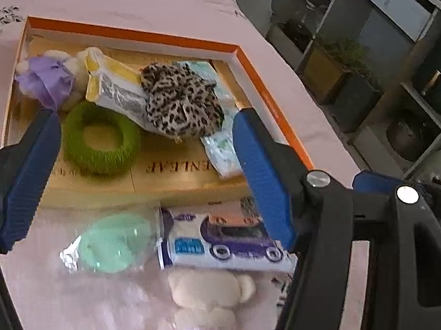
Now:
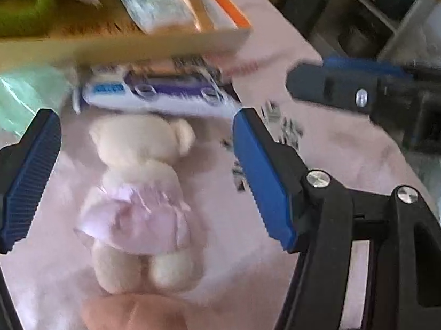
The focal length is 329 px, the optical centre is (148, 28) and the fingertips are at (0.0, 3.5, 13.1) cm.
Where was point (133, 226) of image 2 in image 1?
out of view
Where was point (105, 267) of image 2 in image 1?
out of view
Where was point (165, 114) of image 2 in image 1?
[234, 270]
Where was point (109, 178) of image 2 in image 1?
[180, 317]
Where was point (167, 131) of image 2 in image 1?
[234, 284]
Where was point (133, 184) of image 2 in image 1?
[201, 328]
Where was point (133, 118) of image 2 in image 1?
[207, 274]
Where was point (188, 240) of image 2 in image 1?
out of view
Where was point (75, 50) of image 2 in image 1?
[158, 199]
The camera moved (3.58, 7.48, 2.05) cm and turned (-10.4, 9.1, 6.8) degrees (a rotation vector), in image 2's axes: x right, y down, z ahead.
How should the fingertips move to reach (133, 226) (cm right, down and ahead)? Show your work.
In image 1: out of view, so can't triangulate
Depth ~ 13.3 cm
Right of the camera ~ -0.7 cm
Down from the camera ~ 9.3 cm
Offset = (right, down, depth) - fingertips = (-0.7, 9.3, 13.3) - (0.0, 3.5, 13.1) = (-0.7, 5.8, 0.2) cm
Is that point where the fingertips would close? no
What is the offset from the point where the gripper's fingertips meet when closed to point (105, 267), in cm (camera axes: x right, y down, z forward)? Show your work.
In image 1: out of view, so can't triangulate
Depth ~ 12.9 cm
Right of the camera ~ -2.1 cm
Down from the camera ~ 11.8 cm
Offset = (right, down, depth) - fingertips = (-2.1, 11.8, 12.9) - (0.0, 3.5, 13.1) = (-2.1, 8.3, -0.2) cm
Is that point where the fingertips would close? no
